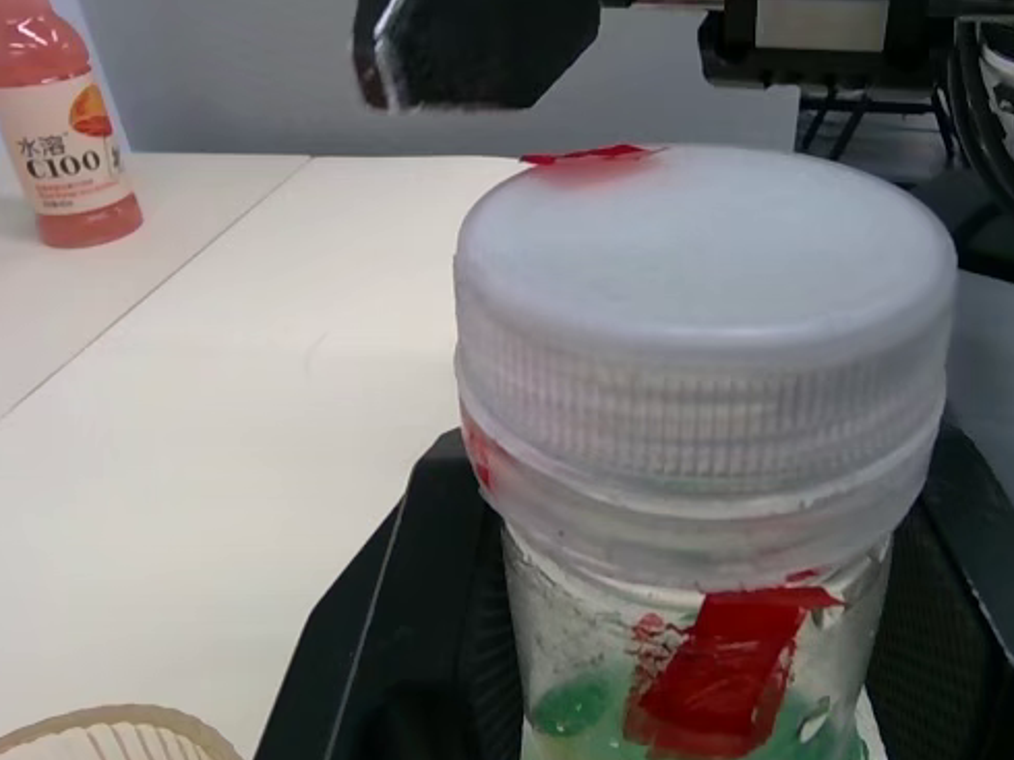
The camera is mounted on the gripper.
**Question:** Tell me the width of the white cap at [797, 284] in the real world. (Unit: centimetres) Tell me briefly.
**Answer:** I'd say 3.5 cm.

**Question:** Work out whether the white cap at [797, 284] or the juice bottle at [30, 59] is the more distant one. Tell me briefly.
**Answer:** The juice bottle, I'd say.

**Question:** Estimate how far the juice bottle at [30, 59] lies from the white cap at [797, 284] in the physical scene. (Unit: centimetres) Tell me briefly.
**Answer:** approx 57.2 cm

